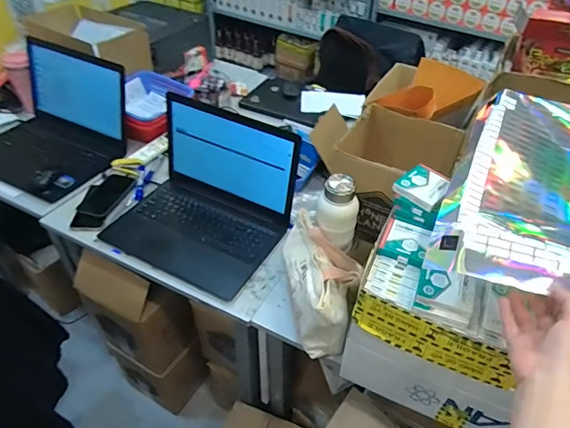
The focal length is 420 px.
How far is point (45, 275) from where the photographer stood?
5.294 ft

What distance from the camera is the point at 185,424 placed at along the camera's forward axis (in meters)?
1.585

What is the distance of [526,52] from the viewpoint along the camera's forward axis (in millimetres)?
1045

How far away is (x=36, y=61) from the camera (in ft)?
4.239

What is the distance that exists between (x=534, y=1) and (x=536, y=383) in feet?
7.935

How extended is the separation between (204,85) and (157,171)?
38.9 centimetres

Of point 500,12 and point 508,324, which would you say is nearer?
point 508,324

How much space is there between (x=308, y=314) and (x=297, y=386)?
54.5 centimetres

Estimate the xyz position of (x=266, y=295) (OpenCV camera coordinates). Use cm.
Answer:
(-4.0, 17.9, 92.2)

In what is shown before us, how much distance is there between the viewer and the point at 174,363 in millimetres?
1301

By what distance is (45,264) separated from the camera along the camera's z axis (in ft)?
5.207

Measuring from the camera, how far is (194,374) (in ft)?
4.798

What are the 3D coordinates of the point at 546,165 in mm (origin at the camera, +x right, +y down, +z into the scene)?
(388, -72, 588)

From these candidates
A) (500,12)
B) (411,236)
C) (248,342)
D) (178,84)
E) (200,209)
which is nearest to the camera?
(411,236)

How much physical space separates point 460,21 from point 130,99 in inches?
76.53

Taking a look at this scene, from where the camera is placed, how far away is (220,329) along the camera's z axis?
1195mm

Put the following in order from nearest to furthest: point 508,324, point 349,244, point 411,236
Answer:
point 508,324 → point 411,236 → point 349,244

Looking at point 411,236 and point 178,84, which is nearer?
point 411,236

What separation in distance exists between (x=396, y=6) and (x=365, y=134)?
74.94 inches

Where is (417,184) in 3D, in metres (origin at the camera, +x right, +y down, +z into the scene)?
(0.234, -0.052, 0.716)

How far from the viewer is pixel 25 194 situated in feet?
3.771

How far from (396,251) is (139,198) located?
739 mm
